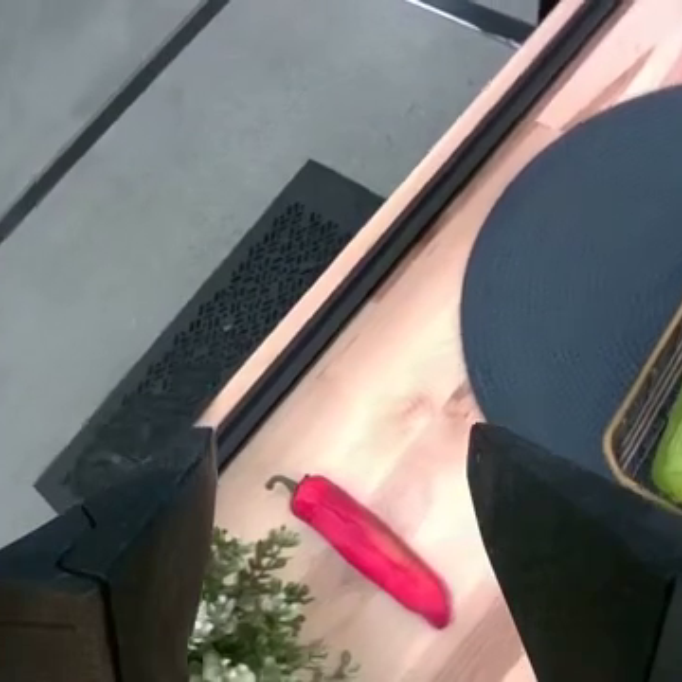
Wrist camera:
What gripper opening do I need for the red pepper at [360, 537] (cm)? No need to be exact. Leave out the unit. 3
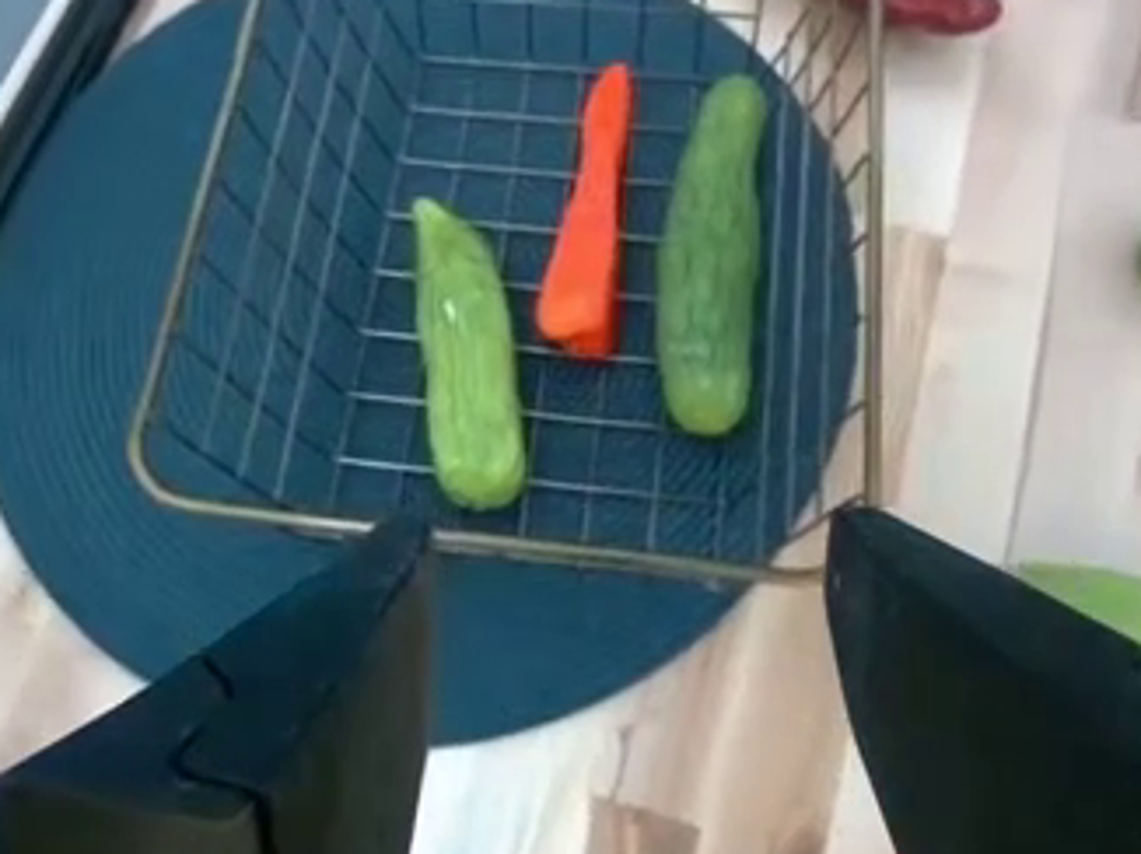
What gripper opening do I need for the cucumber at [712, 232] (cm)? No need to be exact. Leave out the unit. 4
